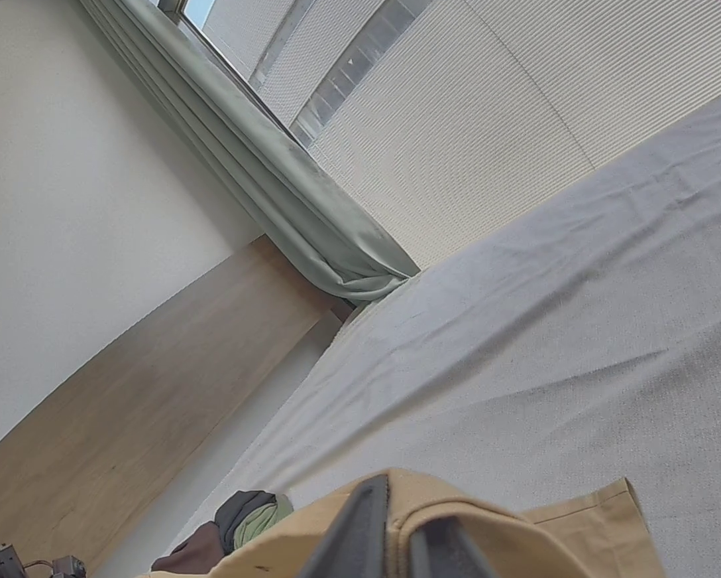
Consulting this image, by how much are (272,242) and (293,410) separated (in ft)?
2.31

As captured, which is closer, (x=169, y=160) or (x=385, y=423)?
(x=385, y=423)

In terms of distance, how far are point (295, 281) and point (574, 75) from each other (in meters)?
1.14

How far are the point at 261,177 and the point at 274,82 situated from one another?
0.38 meters

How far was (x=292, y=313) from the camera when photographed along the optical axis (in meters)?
1.24

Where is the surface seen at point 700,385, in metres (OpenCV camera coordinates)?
(0.242, 0.068, 0.171)

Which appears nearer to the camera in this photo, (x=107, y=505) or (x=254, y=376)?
(x=107, y=505)

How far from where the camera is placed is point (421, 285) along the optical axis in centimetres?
100.9

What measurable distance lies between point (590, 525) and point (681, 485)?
0.06 meters

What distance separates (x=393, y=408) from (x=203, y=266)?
3.136ft

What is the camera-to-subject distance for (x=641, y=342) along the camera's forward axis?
0.811ft

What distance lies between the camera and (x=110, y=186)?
1.10 m

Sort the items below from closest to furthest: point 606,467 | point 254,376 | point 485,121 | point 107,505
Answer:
point 606,467 < point 107,505 < point 485,121 < point 254,376

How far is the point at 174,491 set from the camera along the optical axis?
82.1 cm

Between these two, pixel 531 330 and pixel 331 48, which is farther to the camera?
pixel 331 48

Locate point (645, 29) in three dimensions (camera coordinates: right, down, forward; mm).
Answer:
(716, -686, 579)

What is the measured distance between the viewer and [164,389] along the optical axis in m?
0.90

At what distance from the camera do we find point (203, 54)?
3.677 feet

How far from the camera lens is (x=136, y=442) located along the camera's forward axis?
2.584ft

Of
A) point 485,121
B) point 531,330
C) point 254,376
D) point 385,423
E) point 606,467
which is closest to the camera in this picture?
point 606,467

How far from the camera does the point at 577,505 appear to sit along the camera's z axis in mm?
178

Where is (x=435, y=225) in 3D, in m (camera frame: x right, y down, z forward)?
(0.260, -0.223, 1.172)

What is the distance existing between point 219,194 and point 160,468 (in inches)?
40.22
